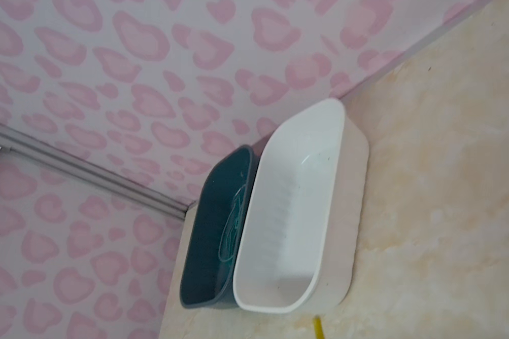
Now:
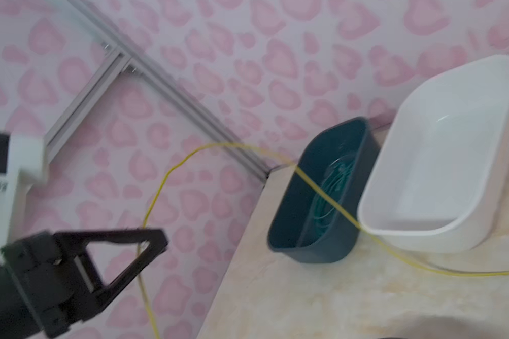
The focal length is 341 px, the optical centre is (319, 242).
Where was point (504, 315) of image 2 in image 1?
[398, 336]
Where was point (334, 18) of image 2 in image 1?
[187, 52]
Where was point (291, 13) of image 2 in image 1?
[141, 56]
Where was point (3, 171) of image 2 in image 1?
moved
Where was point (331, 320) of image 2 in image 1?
out of view
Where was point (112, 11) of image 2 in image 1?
out of view
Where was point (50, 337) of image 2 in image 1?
moved
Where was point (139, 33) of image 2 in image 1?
out of view
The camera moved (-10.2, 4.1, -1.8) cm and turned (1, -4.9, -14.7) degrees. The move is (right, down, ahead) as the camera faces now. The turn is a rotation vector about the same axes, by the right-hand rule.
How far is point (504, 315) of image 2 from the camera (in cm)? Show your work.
Match in image 1: (398, 336)
Lens distortion: small, but non-square pixels can throw off triangulation
Depth ≈ 33.0 cm
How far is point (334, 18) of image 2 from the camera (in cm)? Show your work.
Match in image 1: (187, 52)
Lens distortion: small, but non-square pixels can throw off triangulation
Depth ≈ 52.9 cm
